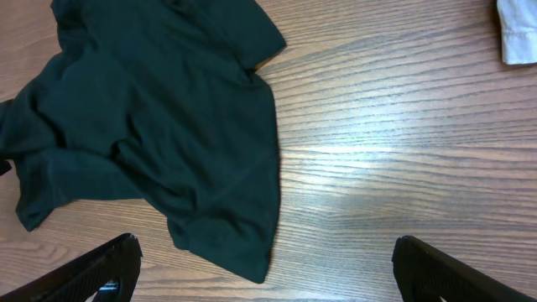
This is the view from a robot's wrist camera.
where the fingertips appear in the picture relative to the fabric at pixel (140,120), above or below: below
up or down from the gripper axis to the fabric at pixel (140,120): down
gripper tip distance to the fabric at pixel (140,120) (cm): 35.2
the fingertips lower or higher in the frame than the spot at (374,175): lower
